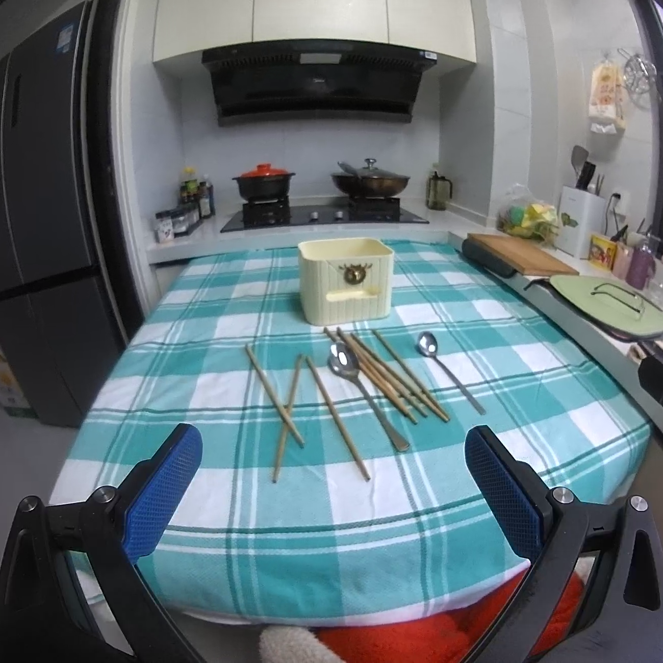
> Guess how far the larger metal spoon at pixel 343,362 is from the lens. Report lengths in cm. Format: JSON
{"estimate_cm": 44}
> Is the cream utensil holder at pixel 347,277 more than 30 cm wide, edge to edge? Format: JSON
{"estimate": false}
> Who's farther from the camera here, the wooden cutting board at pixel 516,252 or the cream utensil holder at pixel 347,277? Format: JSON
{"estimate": "wooden cutting board"}
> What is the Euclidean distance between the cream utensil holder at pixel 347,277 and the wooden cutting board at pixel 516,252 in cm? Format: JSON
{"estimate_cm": 54}
